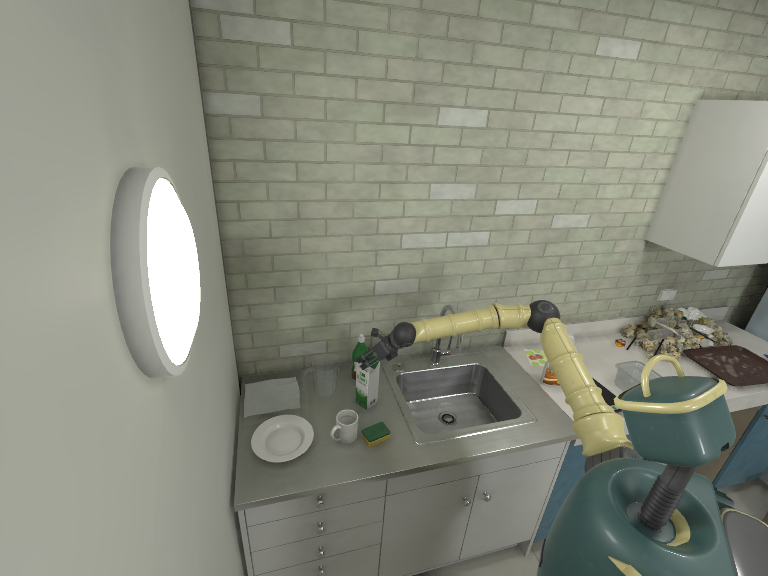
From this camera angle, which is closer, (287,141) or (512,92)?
(287,141)

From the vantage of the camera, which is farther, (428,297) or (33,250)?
(428,297)

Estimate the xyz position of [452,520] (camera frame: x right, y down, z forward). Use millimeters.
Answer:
(289, 980, 1634)

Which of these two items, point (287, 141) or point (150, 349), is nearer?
point (150, 349)

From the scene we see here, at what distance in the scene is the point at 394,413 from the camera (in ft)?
5.180

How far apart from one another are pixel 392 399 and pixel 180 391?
1.056 m

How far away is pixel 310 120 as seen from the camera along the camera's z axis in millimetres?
1346

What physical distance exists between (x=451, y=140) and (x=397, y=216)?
0.359 m

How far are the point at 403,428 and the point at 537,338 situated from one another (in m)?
1.002

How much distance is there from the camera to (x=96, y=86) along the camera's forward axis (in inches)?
17.59

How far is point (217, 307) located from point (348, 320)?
0.623m

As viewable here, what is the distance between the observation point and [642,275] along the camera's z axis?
2.147 meters

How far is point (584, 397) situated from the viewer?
110.8cm

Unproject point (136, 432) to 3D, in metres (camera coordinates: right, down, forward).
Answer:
(-0.315, 0.184, 0.493)

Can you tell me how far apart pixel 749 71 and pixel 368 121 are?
1.786 meters

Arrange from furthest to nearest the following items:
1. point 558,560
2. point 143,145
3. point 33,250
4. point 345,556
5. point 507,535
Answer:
point 507,535 > point 345,556 > point 558,560 > point 143,145 > point 33,250

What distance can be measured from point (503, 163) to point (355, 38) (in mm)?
748

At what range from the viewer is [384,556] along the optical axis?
5.288 feet

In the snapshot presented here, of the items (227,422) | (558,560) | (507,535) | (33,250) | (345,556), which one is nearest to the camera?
(33,250)

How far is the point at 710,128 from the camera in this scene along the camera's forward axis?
1695 millimetres

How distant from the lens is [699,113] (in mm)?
1733

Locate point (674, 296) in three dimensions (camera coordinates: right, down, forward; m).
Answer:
(1.700, 0.050, 2.268)

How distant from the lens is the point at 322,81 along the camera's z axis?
1.303m
